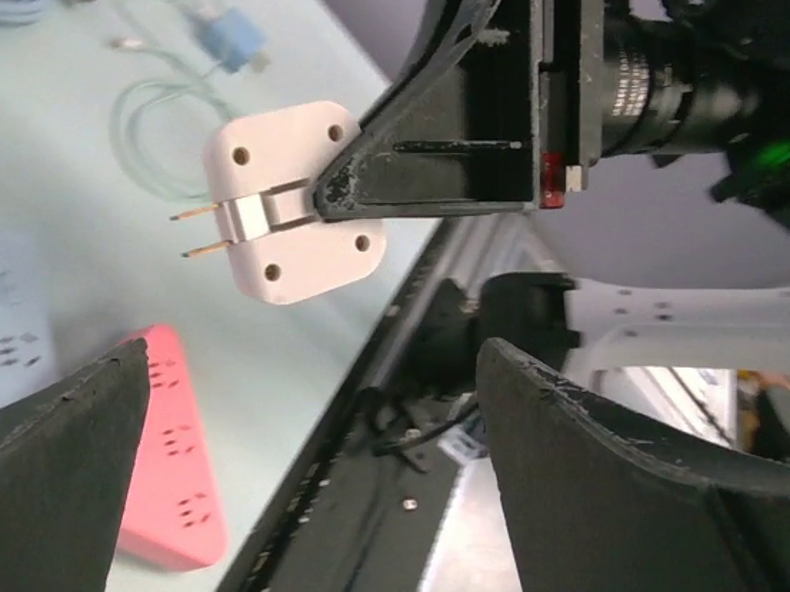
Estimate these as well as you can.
Q: how far are the fingertips from the white square plug adaptor located at (299, 255), in cm?
My estimate: 6.9cm.

